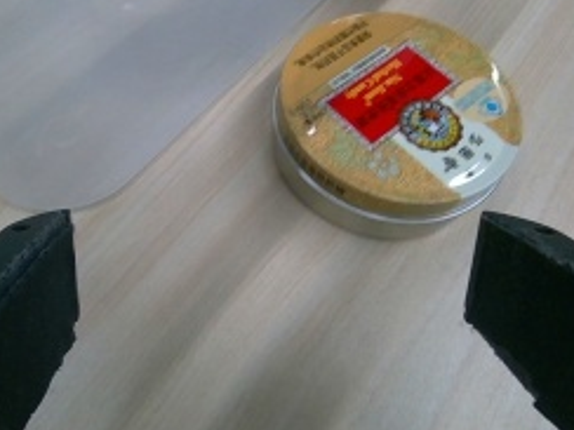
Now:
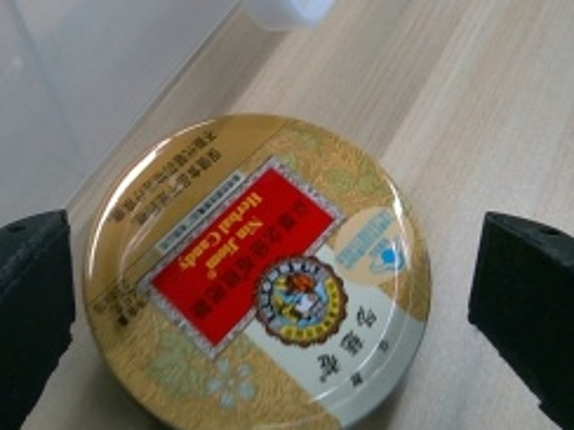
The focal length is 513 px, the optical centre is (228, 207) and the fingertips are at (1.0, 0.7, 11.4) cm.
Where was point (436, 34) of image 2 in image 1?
out of view
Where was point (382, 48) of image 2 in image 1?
[476, 0]
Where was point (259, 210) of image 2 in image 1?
[400, 70]
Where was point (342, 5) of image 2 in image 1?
out of view
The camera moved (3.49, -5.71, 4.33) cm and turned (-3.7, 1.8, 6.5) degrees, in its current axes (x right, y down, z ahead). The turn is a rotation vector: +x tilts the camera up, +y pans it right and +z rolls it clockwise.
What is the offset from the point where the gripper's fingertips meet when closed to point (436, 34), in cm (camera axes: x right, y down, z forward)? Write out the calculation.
In image 1: out of view, so can't triangulate
Estimated depth ≈ 16.0 cm
Right of the camera = (x - centre x) × depth / focal length = (436 - 228) × 16.0 / 513 = 6.5 cm
Down from the camera = (y - centre y) × depth / focal length = (34 - 207) × 16.0 / 513 = -5.4 cm
Offset = (right, down, depth) - fingertips = (6.5, -5.4, 16.0) - (1.0, 0.7, 11.4) = (5.5, -6.1, 4.6) cm
Would the fingertips close on that exact spot? no
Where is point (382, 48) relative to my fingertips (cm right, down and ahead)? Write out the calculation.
In image 1: (476, 0)
Lens distortion: small
Corrected for the turn = (476, 0) rotated by (3.7, -1.8, -6.5) degrees = (436, -63)
Shift in y = -63 - 48 = -111 px
Pixels from centre = -63 - 207 = -270 px
Depth = (focal length × move down - pixels from centre × move ahead) / shift = (513 × (-5.71) - (-270) × 4.33) / (-111) = (-2929.23 - (-1169.1)) / (-111) = -1760.13 / (-111) = 15.9 cm
Right of the camera = (x - centre x) × depth / focal length = (382 - 228) × 15.9 / 513 = 4.8 cm
Down from the camera = (y - centre y) × depth / focal length = (48 - 207) × 15.9 / 513 = -4.9 cm
Offset = (right, down, depth) - fingertips = (4.8, -4.9, 15.9) - (1.0, 0.7, 11.4) = (3.8, -5.6, 4.5) cm
Would the fingertips close on that exact spot? no
